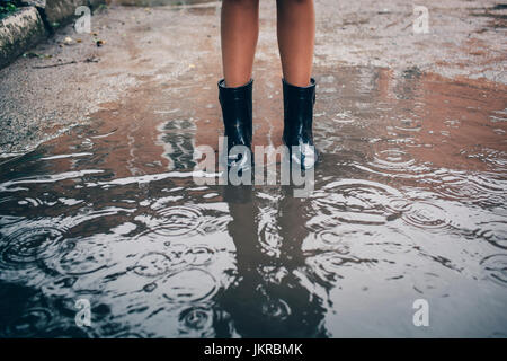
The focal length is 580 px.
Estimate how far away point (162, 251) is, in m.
1.501
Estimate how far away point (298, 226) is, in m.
1.576
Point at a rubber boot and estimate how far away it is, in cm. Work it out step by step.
Pixel: (237, 121)
Edge pixels: (234, 88), (241, 168)
Size in the image = √((241 - 234)² + (168 - 88)²) = 80 px
True size ≈ 26.1 cm
Distance from the camera = focal length × true size / size in the image = 580 × 26.1 / 80 = 189.2 cm
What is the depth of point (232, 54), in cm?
183.9
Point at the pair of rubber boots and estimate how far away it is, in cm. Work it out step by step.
Pixel: (291, 123)
Edge pixels: (223, 116), (311, 128)
Size in the image = √((311 - 223)² + (128 - 116)²) = 89 px
True size ≈ 28.9 cm
Distance from the camera = focal length × true size / size in the image = 580 × 28.9 / 89 = 188.3 cm
